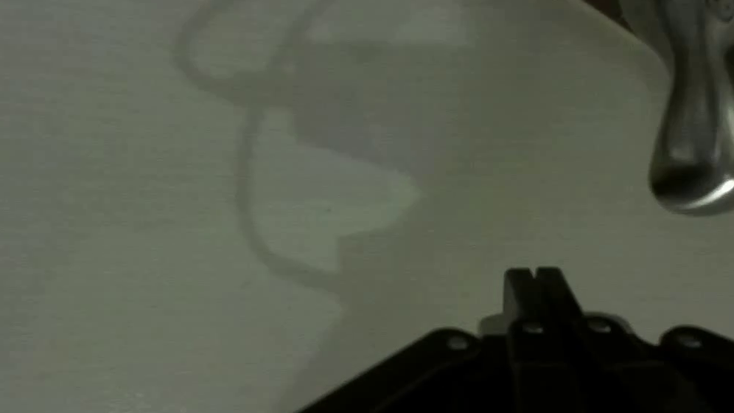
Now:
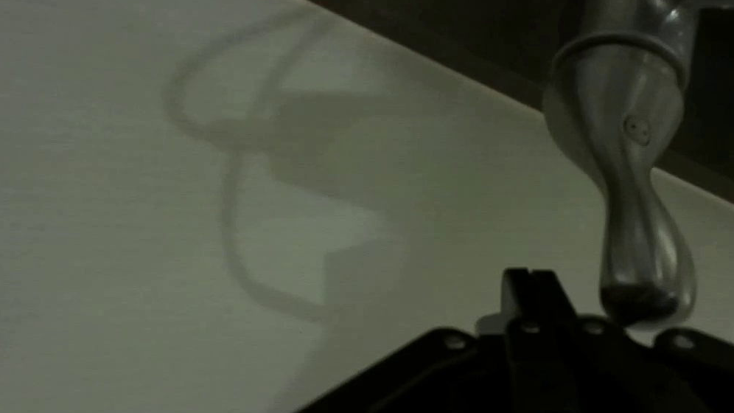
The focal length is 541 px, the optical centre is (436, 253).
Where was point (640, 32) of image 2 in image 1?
out of view
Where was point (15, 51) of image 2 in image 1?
out of view
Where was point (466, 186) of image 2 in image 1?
[516, 90]
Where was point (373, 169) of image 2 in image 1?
[421, 61]
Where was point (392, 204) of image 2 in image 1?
[437, 101]
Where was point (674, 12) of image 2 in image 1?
out of view
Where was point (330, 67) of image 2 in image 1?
out of view
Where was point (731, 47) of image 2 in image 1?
out of view
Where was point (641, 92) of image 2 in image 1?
out of view
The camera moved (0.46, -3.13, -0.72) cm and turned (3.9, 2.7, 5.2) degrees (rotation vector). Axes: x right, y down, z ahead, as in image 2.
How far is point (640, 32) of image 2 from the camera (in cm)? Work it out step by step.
Same point in image 1: out of view, so can't triangulate
Depth ≈ 18.6 cm
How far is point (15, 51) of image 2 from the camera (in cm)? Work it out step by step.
Same point in image 1: out of view, so can't triangulate
Depth ≈ 23.5 cm
